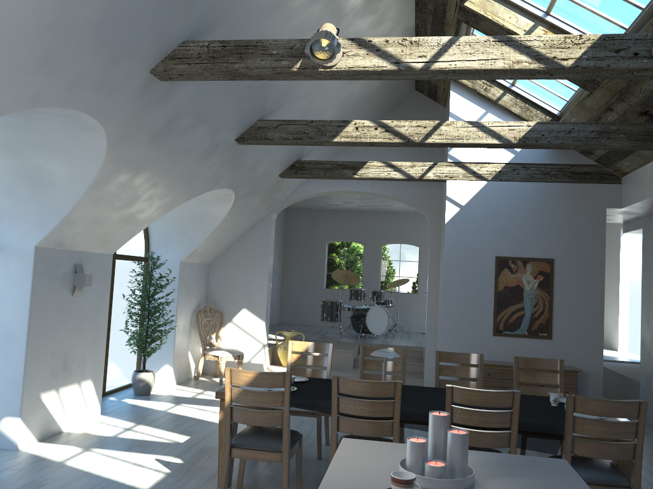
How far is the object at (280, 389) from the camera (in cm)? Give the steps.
Edge pixels: (265, 388), (297, 388)
True span ≈ 25.8 cm
Span in pixels = 297 - 265 = 32 px
Focal length ≈ 570 px
Distance from the camera = focal length * true span / span in pixels = 570 * 25.8 / 32 = 459.6 cm
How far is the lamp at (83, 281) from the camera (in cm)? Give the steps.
Edge pixels: (79, 263), (77, 296)
True span ≈ 33.3 cm
Span in pixels = sqrt((79 - 77)^2 + (296 - 263)^2) = 33 px
Distance from the camera = focal length * true span / span in pixels = 570 * 33.3 / 33 = 575.2 cm
